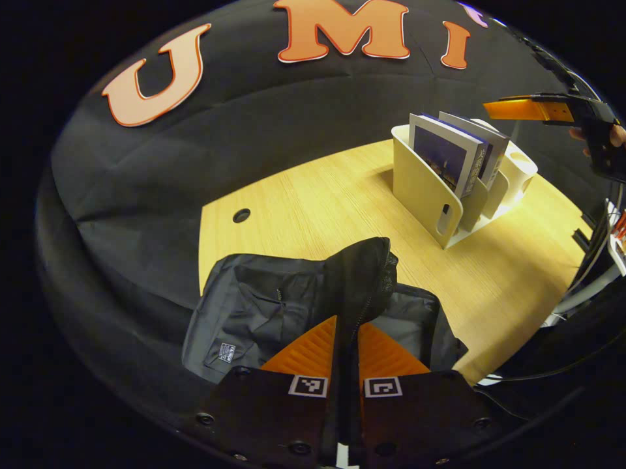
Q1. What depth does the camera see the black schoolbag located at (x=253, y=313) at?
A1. 0.317 m

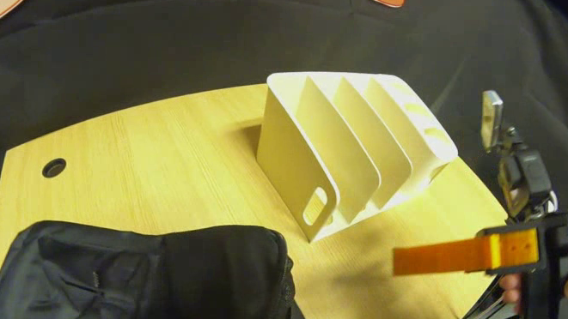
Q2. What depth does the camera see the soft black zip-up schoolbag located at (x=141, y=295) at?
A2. 0.245 m

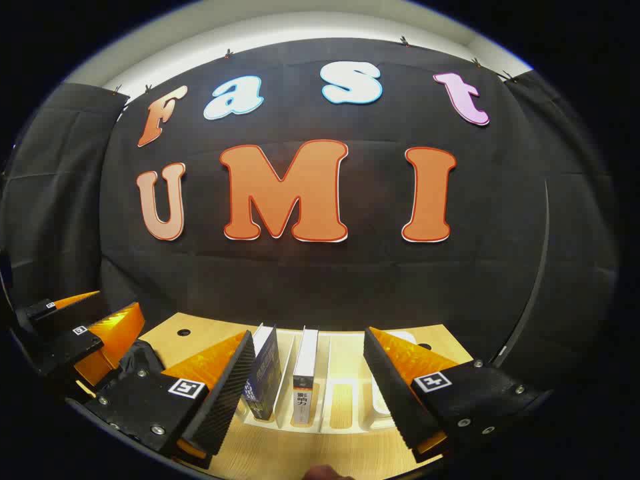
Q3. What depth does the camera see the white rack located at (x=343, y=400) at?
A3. 0.372 m

